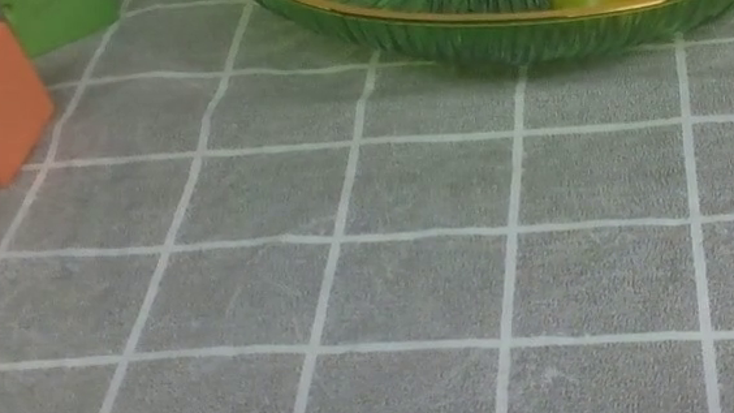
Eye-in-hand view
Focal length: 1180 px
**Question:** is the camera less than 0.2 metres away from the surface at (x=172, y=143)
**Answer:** no

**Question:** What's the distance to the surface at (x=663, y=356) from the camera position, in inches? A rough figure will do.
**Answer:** Around 11 inches.

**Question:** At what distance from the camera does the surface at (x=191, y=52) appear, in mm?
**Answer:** 407 millimetres or so.

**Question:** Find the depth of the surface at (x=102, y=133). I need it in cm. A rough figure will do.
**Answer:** Its depth is about 38 centimetres.

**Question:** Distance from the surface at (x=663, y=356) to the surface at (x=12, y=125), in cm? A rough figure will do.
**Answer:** 21 centimetres or so.

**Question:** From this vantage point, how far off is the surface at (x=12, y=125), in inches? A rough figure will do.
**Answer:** About 15 inches.

